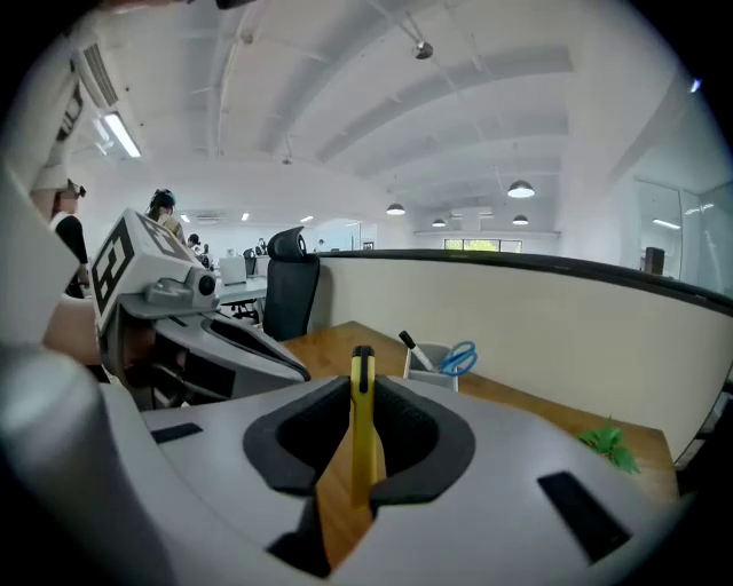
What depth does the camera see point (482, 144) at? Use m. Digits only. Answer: 2.59
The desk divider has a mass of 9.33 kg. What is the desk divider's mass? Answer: The desk divider has a mass of 9.33 kg.
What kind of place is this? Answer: Office
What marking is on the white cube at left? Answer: Black square-shaped marker patterns
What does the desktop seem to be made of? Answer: Wood
